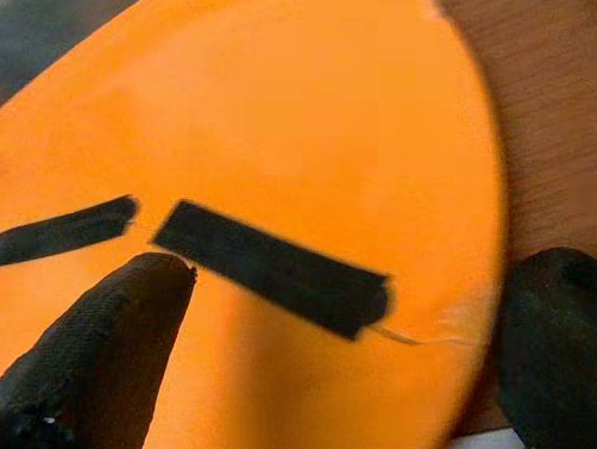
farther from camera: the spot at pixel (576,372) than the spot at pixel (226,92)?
no
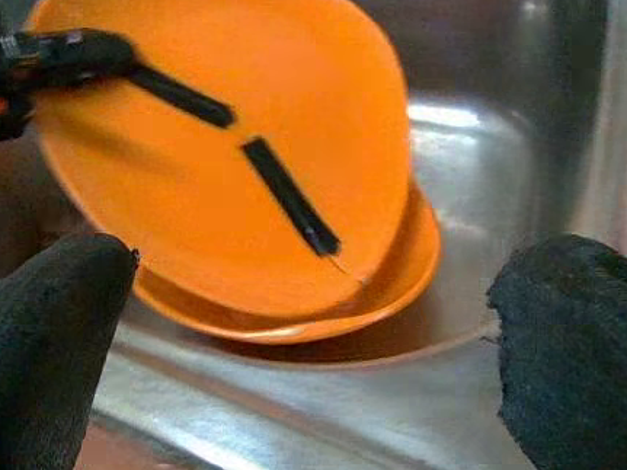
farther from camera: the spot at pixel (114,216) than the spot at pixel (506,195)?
no
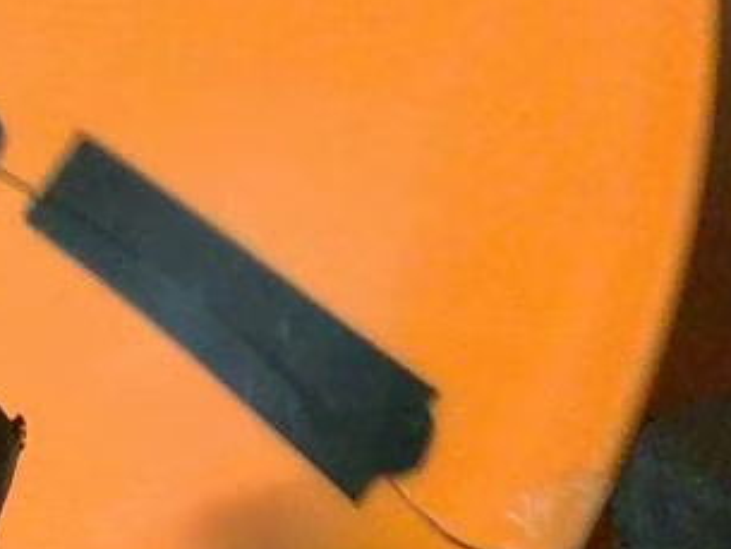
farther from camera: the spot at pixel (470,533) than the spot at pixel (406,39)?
no
